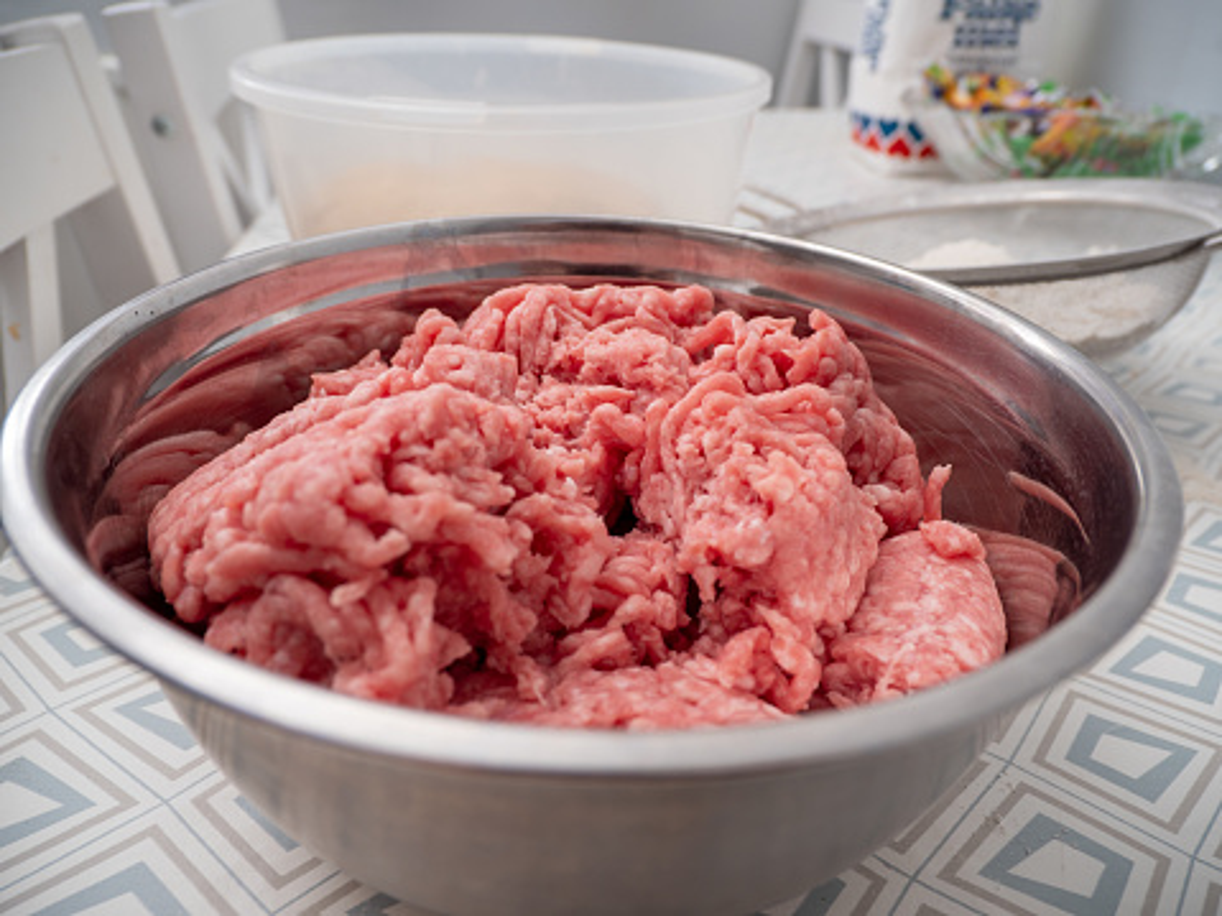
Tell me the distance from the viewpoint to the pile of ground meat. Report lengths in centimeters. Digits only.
35.5
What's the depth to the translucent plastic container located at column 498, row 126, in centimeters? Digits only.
48.3
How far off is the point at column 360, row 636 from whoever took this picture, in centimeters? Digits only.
31.6
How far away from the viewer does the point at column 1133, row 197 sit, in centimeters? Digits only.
61.2
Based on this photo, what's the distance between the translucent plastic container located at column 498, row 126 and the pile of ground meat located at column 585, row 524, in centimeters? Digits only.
19.7
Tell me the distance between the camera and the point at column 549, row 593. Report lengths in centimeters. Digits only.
35.4
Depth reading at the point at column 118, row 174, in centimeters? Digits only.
62.1
